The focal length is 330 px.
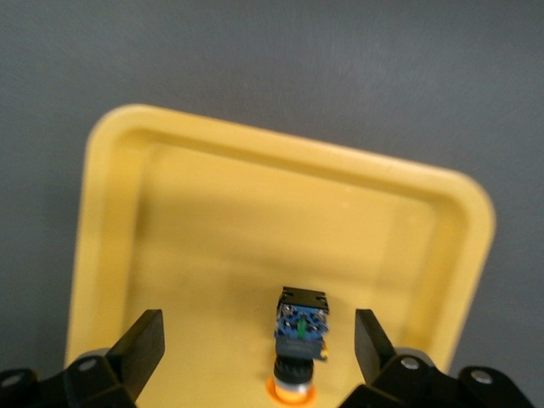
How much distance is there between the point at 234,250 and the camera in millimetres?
246

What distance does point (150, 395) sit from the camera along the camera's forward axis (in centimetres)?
27.4

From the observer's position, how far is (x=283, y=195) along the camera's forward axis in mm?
237

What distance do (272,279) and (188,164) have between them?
10.5cm

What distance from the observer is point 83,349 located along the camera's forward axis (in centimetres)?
24.3

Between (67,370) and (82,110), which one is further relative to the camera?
(82,110)

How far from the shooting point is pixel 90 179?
21.4cm

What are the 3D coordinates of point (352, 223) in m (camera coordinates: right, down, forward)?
(0.056, 0.013, 0.237)

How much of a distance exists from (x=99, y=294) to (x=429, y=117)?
26.3cm

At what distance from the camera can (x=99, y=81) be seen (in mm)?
235

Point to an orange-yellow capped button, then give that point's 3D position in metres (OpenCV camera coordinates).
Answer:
[299,341], at (0.017, 0.092, 0.221)

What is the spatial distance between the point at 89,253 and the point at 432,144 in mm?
247

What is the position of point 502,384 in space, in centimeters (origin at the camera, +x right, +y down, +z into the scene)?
(6.5, 5.1, 9.2)

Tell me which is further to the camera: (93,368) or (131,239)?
(131,239)

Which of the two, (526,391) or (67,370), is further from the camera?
(526,391)

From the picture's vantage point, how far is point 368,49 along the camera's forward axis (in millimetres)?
218

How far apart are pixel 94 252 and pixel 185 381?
13.2cm

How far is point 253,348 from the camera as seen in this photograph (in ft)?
0.853

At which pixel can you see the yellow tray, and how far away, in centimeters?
(239, 212), 24.1 centimeters
